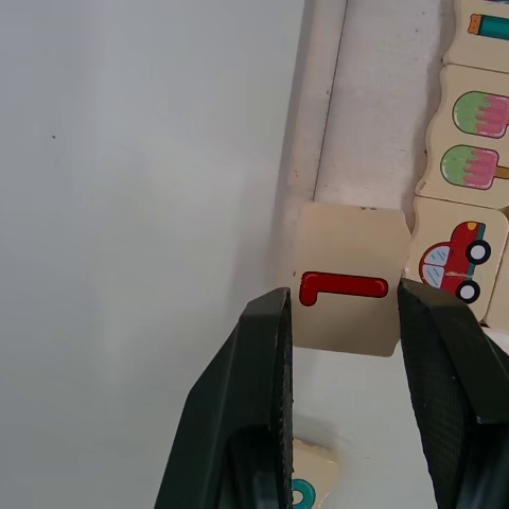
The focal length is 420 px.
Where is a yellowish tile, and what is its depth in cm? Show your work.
Location: (479, 133)
Edges: (467, 202), (493, 72)
Size in the image = √((493 − 467)² + (202 − 72)²) = 133 px
True size ≈ 3.5 cm
Distance = focal length × true size ÷ size in the image = 420 × 3.5 ÷ 133 = 11.1 cm
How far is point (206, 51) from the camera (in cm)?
11.2
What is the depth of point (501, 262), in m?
0.119
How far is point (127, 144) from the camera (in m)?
0.117
